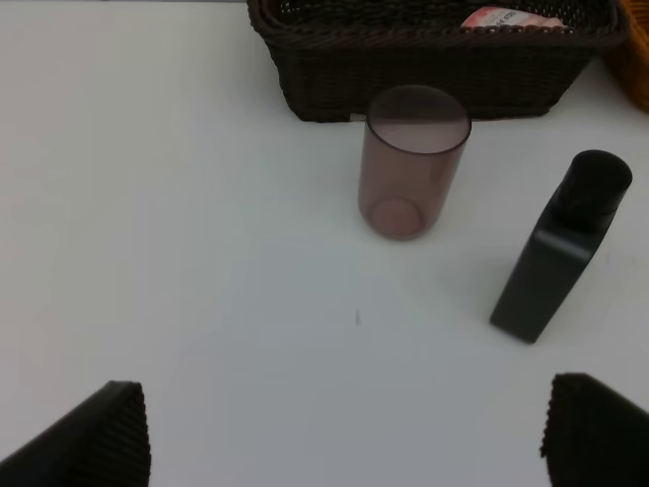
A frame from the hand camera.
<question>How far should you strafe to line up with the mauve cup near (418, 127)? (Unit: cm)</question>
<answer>Around 5.7cm to the right.</answer>
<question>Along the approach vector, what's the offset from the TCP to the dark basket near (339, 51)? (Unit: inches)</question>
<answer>Roughly 14.5in.</answer>
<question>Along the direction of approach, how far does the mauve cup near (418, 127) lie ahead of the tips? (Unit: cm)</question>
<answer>Roughly 30.1cm ahead of the tips.</answer>
